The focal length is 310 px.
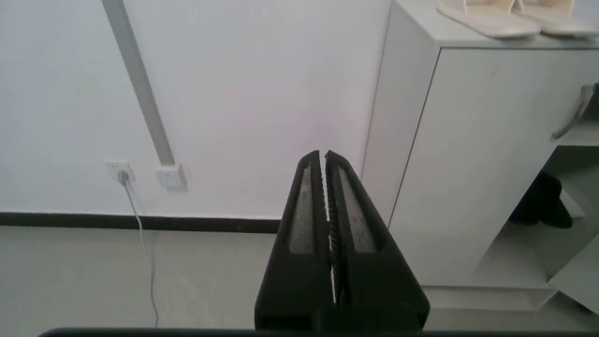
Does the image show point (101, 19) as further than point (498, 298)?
No

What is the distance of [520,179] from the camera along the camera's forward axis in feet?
1.756

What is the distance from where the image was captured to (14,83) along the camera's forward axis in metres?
0.710

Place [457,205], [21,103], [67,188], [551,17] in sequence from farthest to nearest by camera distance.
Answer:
[67,188] → [21,103] → [457,205] → [551,17]

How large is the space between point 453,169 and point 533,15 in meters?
0.242

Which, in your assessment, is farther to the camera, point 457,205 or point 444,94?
point 457,205

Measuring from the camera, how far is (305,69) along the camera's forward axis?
0.684 metres

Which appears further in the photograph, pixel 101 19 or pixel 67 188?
pixel 67 188

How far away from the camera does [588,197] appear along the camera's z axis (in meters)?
0.661

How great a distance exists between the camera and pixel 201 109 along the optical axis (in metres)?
0.741

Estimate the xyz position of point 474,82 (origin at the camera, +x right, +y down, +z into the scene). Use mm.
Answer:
(244, -124, 419)

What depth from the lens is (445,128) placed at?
46.4cm

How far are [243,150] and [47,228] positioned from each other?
757 mm

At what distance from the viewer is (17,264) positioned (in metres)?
0.928

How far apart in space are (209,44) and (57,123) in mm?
464

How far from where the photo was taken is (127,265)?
927 mm

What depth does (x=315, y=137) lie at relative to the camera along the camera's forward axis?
78.8 cm

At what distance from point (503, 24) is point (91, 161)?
3.178 feet

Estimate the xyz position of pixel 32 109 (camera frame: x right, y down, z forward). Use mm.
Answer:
(-659, -156, 752)

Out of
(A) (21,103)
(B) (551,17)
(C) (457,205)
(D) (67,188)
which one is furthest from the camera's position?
(D) (67,188)

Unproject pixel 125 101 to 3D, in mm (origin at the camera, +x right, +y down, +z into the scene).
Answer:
(-414, -171, 731)

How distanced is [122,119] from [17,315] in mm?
624

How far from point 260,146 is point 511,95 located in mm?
553
